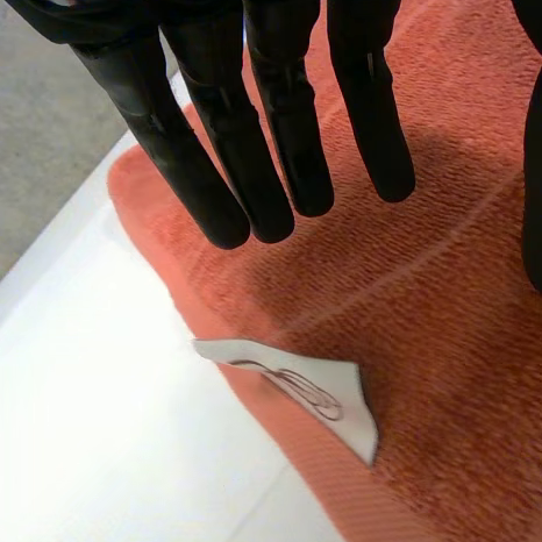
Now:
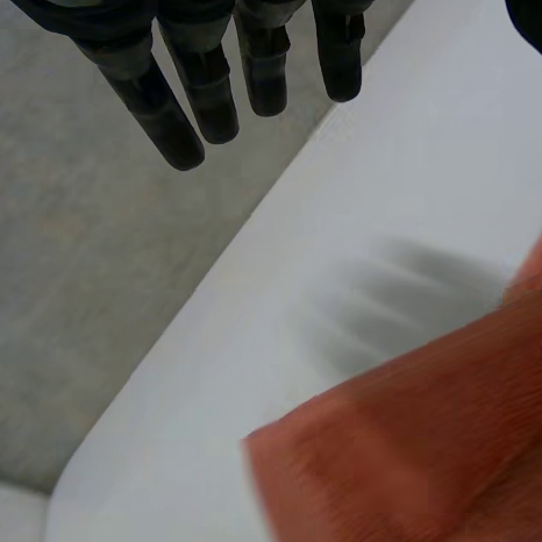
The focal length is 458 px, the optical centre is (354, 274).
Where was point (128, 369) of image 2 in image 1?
[43, 218]
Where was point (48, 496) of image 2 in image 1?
out of view
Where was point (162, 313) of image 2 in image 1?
[78, 166]
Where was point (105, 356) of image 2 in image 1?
[19, 202]
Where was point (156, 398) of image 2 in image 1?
[67, 233]
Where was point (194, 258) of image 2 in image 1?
[111, 115]
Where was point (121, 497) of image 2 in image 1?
[29, 307]
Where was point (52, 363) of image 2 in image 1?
out of view
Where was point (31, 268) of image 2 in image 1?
out of view
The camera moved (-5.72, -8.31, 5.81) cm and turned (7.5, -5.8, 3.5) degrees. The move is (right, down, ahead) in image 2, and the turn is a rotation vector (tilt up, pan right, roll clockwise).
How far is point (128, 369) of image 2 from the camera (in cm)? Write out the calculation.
Same point in image 1: (43, 218)
Lens distortion: small
Without the rotation = (43, 218) rotated by (-7.5, 5.8, -3.5) degrees = (107, 296)
Parallax in y = 296 - 369 = -73 px
Pixels from centre = 296 - 274 = 22 px
Depth = (focal length * move down - pixels from centre * move ahead) / parallax = (458 * (-8.31) - 22 * 5.81) / (-73) = (-3805.98 - 127.82) / (-73) = -3933.8 / (-73) = 53.9 cm
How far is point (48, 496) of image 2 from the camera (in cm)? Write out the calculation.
Same point in image 1: out of view, so can't triangulate
Estimated depth ~ 49.2 cm
